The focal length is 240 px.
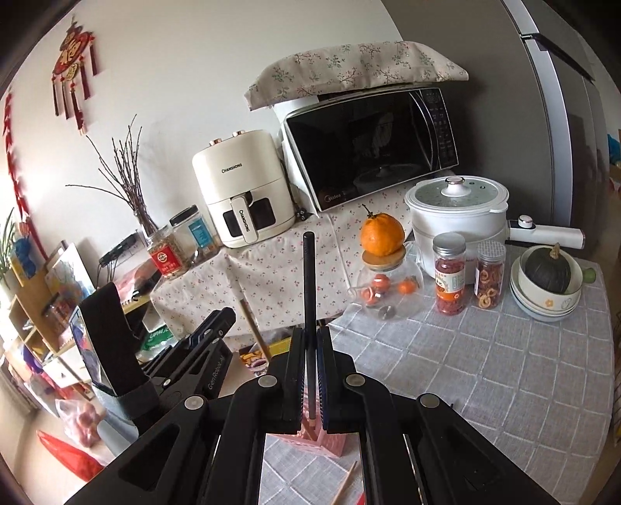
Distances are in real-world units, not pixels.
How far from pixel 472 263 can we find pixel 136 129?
1112 mm

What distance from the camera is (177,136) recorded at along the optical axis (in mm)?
660

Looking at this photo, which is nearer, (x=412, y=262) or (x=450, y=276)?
(x=450, y=276)

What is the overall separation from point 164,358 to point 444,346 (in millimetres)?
401

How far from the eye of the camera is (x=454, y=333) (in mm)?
361

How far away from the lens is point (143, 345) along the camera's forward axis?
0.707 meters

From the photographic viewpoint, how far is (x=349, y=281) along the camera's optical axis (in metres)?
0.685

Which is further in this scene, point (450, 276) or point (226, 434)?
point (450, 276)

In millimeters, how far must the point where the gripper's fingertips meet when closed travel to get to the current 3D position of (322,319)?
582

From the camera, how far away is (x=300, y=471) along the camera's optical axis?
25.7cm

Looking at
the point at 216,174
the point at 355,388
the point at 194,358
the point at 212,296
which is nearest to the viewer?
the point at 355,388

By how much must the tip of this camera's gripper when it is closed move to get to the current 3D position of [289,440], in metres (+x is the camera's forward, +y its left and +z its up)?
(0.115, 0.030, -0.171)

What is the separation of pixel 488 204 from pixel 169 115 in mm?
986

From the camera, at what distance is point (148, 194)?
0.726 m

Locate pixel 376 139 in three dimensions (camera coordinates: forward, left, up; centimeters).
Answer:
(50.4, -15.7, 32.6)

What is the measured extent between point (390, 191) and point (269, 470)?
2.253 ft

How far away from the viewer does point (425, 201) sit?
424 mm

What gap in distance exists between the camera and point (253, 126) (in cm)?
70.9

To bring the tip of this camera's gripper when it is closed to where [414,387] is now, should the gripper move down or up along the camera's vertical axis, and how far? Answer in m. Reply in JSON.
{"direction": "down", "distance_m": 0.139}

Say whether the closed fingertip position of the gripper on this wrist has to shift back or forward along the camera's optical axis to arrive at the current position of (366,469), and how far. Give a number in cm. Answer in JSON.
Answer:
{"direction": "back", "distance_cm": 8.2}

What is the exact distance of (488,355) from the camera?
11.63 inches

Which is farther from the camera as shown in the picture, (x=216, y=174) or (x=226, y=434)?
(x=216, y=174)

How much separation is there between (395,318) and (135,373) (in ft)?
1.440

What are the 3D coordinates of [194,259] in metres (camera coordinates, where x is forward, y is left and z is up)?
(0.636, 0.342, 0.040)

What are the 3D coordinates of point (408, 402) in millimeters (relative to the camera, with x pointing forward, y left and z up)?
(68, -33, -44)

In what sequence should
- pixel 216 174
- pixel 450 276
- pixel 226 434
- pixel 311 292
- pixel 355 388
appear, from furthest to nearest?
1. pixel 216 174
2. pixel 450 276
3. pixel 311 292
4. pixel 355 388
5. pixel 226 434

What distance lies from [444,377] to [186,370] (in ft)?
1.145
